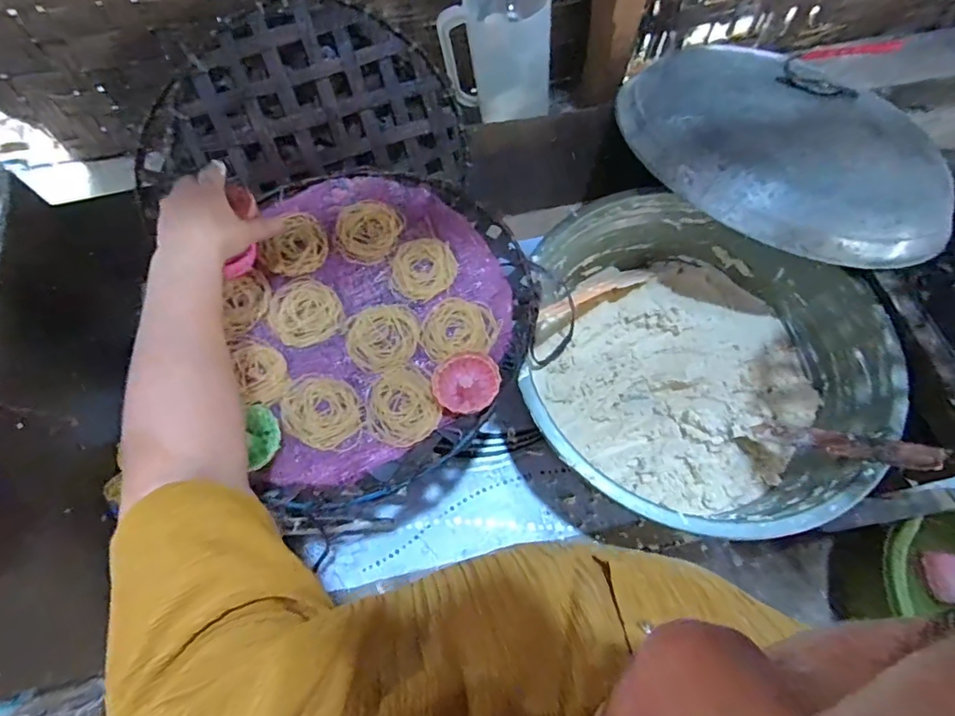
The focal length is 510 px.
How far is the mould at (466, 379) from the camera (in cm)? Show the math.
Edges: (431, 383), (501, 383)
Real size ≈ 6.6 cm
Size in the image = 501 − 431 = 70 px
Depth = focal length × real size / size in the image = 510 × 6.6 / 70 = 48.1 cm
